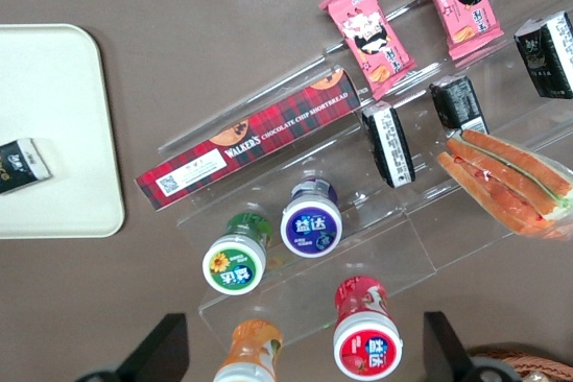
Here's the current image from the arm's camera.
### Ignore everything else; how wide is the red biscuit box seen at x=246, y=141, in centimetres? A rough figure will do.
My estimate is 4 cm.

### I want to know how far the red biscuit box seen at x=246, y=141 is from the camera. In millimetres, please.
It's roughly 397 mm from the lens.

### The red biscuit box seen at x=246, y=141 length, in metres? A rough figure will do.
0.24 m or so.

